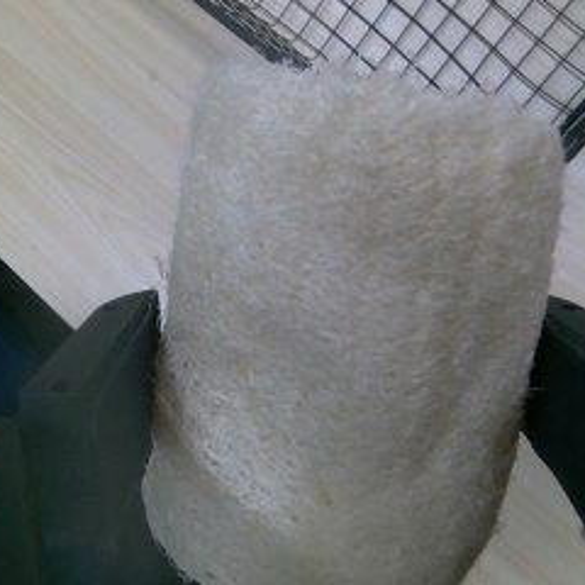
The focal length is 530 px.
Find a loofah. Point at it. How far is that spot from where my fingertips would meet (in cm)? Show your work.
Where the fingertips would meet: pixel (326, 322), depth ≈ 11.2 cm
Loofah: pixel (366, 235), depth ≈ 6.4 cm
Forward = object depth − fingertip depth = 6.4 − 11.2 = -4.8 cm
Right of the fingertips ≈ 0.1 cm
Down from the fingertips ≈ -1.3 cm
Distance = √(forward² + right² + down²) = √((-4.8)² + 0.1² + (-1.3)²) = 5.0 cm
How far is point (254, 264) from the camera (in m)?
0.07
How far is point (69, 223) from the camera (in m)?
0.31
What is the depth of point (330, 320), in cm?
6.7
